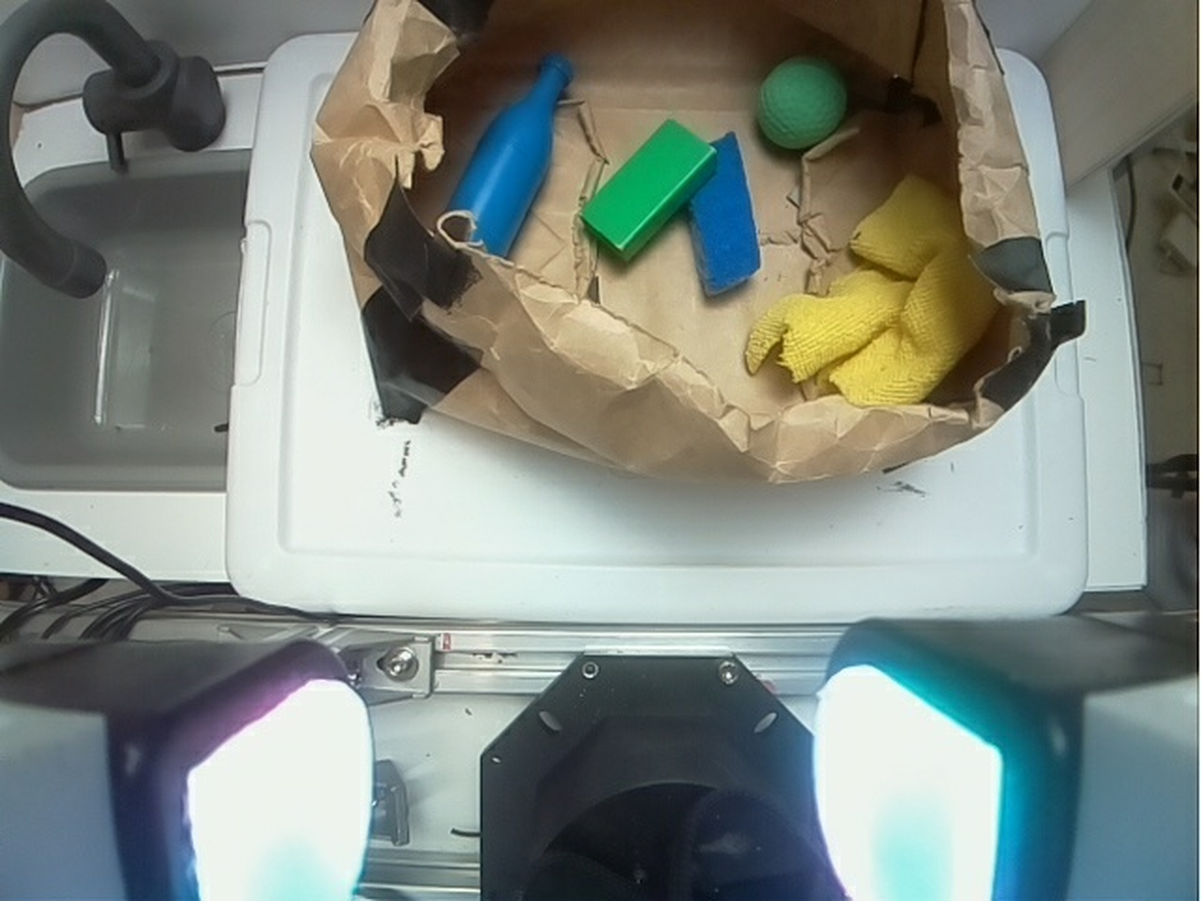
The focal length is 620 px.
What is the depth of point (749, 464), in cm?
19.7
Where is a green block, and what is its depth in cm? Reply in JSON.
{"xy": [672, 164], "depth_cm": 28.3}
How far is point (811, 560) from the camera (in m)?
0.29
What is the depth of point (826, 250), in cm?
30.1
